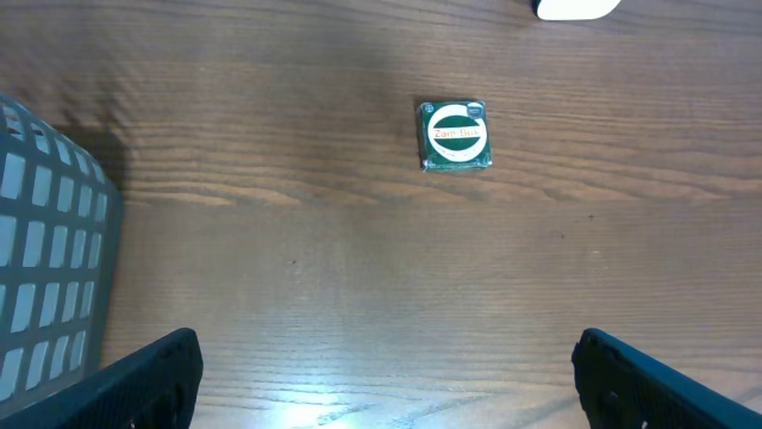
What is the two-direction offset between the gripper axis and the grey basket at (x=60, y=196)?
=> The in-plane displacement from the gripper axis to the grey basket at (x=60, y=196) amounts to 8.3 in to the left and 1.0 in down.
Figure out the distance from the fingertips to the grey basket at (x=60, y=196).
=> Measured at the fingertips, my distance to the grey basket is 10.4 in.
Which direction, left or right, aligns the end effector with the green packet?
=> Relative to my fingers, the green packet is on my right.
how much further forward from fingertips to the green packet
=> Depth-wise, along the approach, the green packet lies in front of the fingers by 11.5 in.
